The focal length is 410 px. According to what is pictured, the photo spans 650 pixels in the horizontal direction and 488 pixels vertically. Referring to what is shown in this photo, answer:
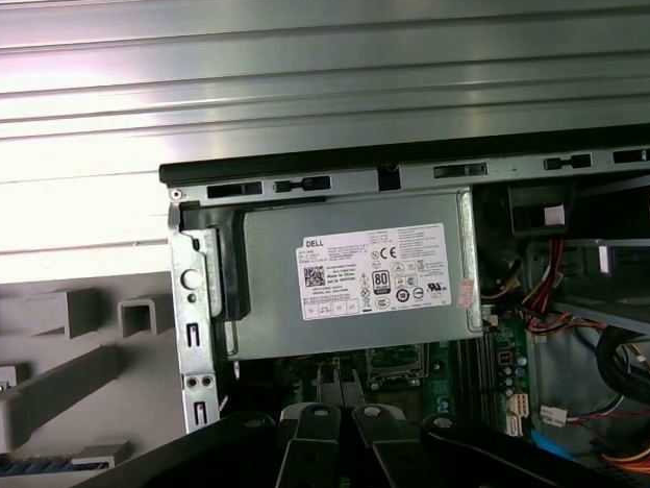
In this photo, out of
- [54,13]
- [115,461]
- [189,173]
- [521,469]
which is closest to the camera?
[521,469]

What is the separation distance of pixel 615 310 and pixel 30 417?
38.3 cm

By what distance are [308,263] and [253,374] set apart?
0.17 metres

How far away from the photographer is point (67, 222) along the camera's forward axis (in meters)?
0.37

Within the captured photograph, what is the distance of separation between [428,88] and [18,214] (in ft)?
1.27

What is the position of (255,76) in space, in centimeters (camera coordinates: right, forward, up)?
(-6.2, 37.0, 14.9)

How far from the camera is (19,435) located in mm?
230

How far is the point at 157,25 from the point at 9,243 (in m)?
0.24

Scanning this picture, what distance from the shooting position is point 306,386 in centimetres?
35.2

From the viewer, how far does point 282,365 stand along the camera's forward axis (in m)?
0.35

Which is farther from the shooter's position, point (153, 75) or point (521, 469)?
point (153, 75)

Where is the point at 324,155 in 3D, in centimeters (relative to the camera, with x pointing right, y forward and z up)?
(0.0, 20.3, 4.3)

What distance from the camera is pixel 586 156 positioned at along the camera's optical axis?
208 mm

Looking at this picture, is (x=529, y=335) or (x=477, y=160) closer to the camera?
(x=477, y=160)

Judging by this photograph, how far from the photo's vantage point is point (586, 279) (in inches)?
14.31

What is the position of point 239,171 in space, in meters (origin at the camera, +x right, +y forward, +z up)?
(-0.042, 0.202, 0.035)

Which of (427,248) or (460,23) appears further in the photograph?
(460,23)

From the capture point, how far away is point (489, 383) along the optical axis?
0.35m

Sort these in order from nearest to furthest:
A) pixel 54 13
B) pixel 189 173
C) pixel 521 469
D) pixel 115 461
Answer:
pixel 521 469 < pixel 189 173 < pixel 115 461 < pixel 54 13

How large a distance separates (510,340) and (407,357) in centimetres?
9.2

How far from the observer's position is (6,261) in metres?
0.37

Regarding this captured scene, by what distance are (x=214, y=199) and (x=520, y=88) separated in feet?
1.01

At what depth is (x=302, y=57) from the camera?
370 mm
